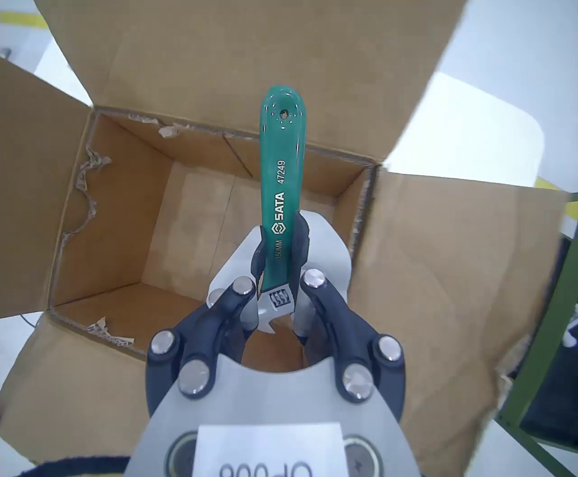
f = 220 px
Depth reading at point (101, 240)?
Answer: Its depth is about 28.0 centimetres.
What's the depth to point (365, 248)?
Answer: Close to 18.3 centimetres.
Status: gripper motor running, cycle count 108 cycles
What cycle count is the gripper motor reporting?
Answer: 108 cycles
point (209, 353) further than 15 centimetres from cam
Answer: no
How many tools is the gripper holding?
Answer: The gripper is holding one tool.
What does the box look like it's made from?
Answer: Brown corrugated cardboard
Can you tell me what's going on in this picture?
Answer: A robotic gripper is holding a green-handled adjustable wrench above an open, empty-looking cardboard box.
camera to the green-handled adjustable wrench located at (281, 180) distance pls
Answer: Close to 11.2 centimetres.
